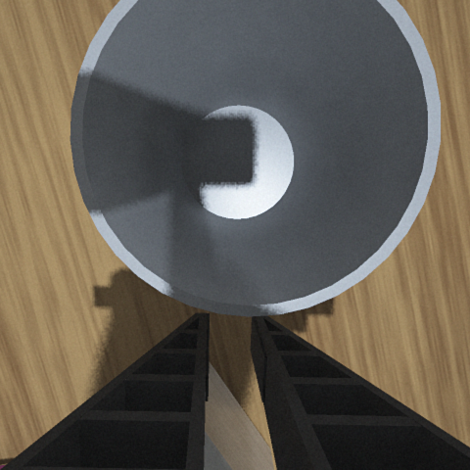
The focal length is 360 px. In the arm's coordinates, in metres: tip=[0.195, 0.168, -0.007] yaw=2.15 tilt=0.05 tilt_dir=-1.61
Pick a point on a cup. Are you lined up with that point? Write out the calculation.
Cup: at (255, 145)
Spot straight below the gripper: (229, 303)
Offset right in the image: about 0.010 m
Offset up in the image: about 0.083 m
Image right, in the arm's axes = (cos(yaw), sin(yaw)) = (cos(2.15), sin(2.15)) = (-0.547, 0.837)
Image up, in the arm's axes = (-sin(yaw), cos(yaw)) = (-0.837, -0.547)
Move = offset right * image right + offset up * image up = 0.010 * (-0.547, 0.837) + 0.083 * (-0.837, -0.547) = (-0.075, -0.037) m
Goal = tip + move = (0.195, 0.168) + (-0.075, -0.037) = (0.120, 0.131) m
Length of the move = sqrt((-0.075)^2 + (-0.037)^2) = 0.084 m
Lined up (within 0.02 m)? 0.084 >= 0.02, so no
